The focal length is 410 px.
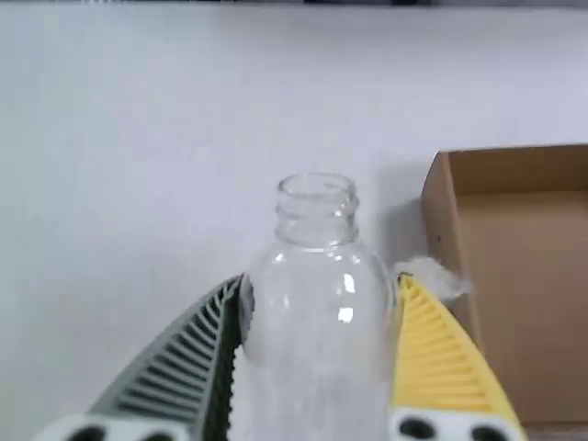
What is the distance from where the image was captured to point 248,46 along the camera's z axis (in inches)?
15.32

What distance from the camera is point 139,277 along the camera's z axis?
0.942 ft

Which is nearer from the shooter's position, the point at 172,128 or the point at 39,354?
the point at 39,354

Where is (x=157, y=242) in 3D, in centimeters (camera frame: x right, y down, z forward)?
(-9.9, 1.5, 30.0)

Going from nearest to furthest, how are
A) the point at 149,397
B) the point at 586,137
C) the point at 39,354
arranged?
the point at 149,397, the point at 39,354, the point at 586,137

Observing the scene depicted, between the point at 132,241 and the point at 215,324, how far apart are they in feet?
0.711

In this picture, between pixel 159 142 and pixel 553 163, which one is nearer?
pixel 553 163

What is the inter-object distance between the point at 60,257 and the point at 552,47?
44.1cm

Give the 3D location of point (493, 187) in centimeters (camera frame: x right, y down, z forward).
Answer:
(14.1, -2.4, 29.4)

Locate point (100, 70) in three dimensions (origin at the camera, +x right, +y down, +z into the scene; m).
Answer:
(-0.177, -0.138, 0.381)

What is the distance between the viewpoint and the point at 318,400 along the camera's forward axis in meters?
0.109

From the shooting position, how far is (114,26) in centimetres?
41.1

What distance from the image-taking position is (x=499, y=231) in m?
0.286

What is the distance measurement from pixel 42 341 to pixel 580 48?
1.599 ft

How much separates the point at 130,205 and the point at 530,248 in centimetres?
28.7

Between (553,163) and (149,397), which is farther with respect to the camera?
(553,163)

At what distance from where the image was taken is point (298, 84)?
0.365m

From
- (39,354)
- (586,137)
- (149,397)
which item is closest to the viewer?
(149,397)

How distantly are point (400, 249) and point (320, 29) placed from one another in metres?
0.233

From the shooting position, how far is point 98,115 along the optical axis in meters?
0.355

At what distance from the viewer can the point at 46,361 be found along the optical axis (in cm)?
26.3

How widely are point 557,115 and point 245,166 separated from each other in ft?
0.837

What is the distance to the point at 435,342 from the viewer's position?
0.320ft
